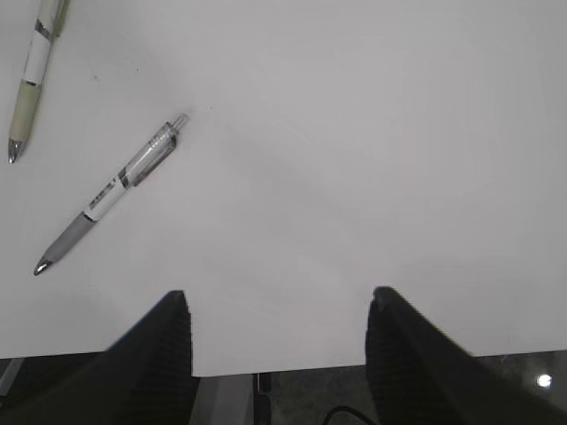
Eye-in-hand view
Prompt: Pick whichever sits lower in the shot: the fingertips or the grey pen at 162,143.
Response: the fingertips

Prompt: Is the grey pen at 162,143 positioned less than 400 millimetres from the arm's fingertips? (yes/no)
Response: yes

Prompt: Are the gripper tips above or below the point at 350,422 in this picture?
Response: above

